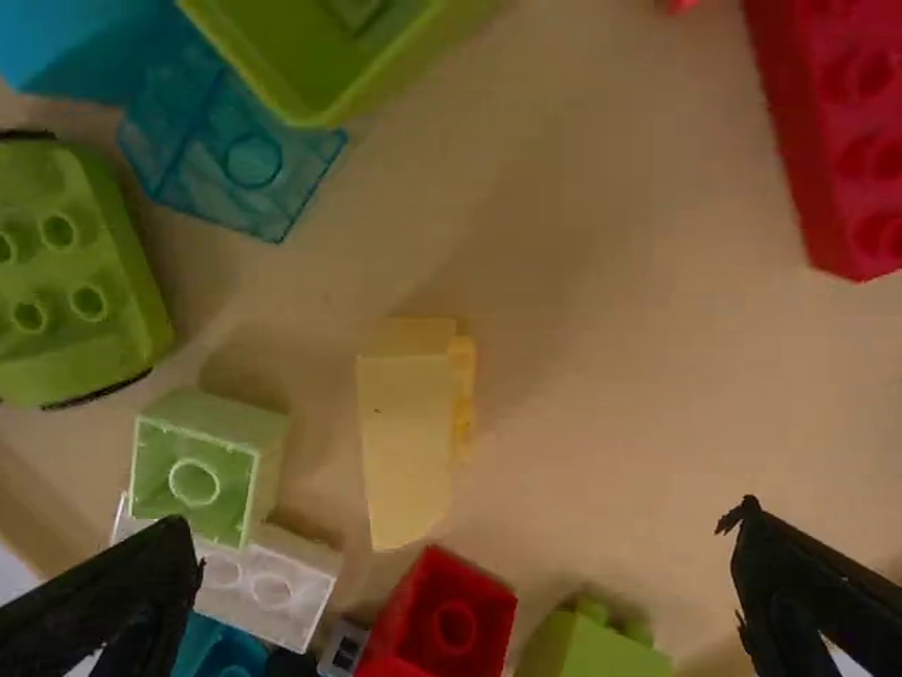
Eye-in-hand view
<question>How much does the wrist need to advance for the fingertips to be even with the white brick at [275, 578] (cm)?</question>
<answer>Roughly 4.1 cm ahead of the tips.</answer>
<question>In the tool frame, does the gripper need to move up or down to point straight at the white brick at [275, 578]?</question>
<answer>In the gripper's own frame, pointing straight at the white brick at [275, 578] requires the gripper to move down.</answer>
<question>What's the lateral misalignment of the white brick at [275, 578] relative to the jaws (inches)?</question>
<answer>Roughly 2.1 in left for the white brick at [275, 578].</answer>
